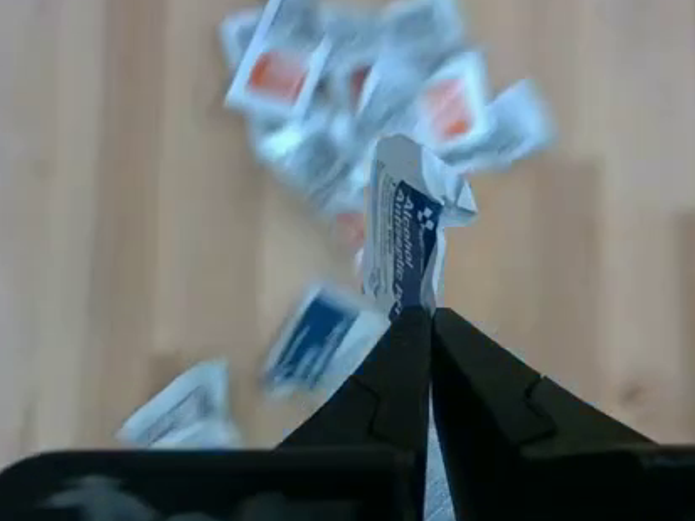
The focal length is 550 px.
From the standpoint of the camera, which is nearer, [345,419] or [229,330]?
[345,419]

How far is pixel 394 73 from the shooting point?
8.14 inches

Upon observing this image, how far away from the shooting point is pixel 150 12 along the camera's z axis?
229mm

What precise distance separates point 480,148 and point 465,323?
13.0 centimetres

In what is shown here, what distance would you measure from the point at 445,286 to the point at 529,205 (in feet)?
0.151

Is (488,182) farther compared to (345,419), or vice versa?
(488,182)

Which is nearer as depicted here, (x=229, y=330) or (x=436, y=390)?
(x=436, y=390)

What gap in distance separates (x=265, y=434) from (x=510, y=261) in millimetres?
115

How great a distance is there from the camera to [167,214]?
8.79 inches

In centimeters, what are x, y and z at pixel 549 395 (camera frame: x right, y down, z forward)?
(2.6, 1.7, 6.8)

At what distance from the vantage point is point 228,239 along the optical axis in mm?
220

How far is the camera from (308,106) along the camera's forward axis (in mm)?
213

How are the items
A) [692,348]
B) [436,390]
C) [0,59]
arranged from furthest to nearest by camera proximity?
[0,59]
[692,348]
[436,390]

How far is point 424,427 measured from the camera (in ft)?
0.204

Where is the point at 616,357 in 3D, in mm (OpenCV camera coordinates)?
(104, 37, 204)

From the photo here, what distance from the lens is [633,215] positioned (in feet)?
0.678

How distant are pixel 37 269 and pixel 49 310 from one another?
0.056ft

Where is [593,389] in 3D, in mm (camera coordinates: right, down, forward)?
(94, 49, 204)

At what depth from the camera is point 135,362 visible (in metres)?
0.221

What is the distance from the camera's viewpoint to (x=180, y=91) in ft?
0.741

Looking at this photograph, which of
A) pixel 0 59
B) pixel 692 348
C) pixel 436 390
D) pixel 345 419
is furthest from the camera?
pixel 0 59

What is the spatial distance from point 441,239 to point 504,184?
11.1 centimetres

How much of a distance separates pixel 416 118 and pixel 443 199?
9.9 cm
